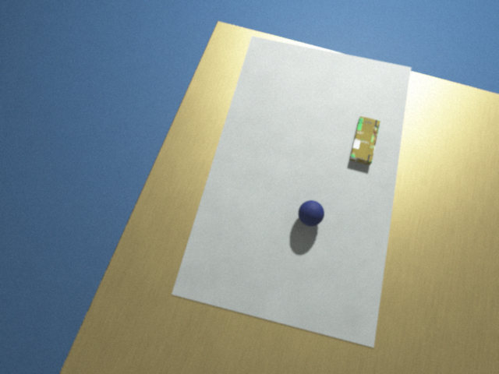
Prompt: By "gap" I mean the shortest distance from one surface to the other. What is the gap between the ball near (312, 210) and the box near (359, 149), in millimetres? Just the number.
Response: 101

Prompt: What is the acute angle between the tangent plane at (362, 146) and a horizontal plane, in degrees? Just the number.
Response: 0

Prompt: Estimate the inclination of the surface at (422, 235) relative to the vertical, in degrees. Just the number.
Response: 90

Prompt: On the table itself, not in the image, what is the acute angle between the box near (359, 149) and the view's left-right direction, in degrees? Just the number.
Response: 74

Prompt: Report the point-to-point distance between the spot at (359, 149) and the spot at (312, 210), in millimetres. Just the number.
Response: 146

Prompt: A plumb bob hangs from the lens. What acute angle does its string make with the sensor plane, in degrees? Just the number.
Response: 70

